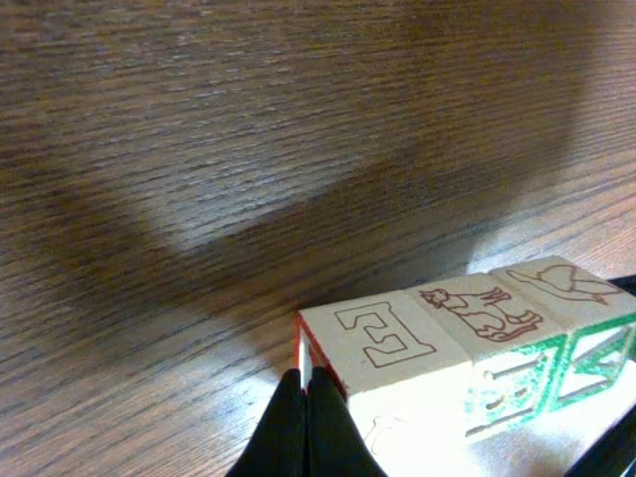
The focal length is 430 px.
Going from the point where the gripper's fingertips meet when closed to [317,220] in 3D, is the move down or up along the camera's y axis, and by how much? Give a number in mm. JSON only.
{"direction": "up", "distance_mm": 38}

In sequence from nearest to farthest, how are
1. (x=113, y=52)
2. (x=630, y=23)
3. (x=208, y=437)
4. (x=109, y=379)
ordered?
(x=113, y=52), (x=109, y=379), (x=208, y=437), (x=630, y=23)

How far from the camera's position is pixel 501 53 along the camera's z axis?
11.6 centimetres

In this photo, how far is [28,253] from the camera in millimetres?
68

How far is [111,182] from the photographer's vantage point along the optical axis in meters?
0.07

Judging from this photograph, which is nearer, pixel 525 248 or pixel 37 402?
pixel 37 402

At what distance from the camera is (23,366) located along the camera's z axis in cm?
7.4

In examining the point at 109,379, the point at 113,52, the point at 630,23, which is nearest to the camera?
the point at 113,52

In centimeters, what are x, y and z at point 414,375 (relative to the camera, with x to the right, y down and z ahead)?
(1.9, 2.8, 8.7)

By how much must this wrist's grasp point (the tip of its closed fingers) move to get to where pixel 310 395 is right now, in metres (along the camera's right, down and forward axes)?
(0.001, -0.005, -0.017)

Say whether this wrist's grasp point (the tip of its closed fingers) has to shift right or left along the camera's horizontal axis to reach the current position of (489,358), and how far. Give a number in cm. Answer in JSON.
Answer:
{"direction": "right", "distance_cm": 3.9}

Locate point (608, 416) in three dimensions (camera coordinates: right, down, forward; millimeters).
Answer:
(285, 175, 421)

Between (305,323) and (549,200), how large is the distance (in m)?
0.12

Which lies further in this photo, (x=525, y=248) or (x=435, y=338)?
(x=525, y=248)

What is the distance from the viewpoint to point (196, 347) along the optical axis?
9.4 centimetres

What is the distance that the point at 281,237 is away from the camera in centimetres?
9.6

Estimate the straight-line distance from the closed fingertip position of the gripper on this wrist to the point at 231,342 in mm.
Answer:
21

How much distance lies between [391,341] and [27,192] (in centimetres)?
7.4

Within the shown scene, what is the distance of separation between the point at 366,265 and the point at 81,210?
0.07m

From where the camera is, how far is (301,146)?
0.09 m

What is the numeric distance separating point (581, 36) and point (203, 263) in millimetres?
135

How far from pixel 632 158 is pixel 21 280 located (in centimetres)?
23.5

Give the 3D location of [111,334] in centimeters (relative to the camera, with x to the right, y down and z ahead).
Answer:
(-4.0, 1.8, 8.2)

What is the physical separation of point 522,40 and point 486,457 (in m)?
0.23

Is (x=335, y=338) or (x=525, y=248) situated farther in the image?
(x=525, y=248)

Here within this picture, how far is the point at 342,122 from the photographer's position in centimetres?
9.4

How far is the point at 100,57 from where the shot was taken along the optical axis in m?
0.06
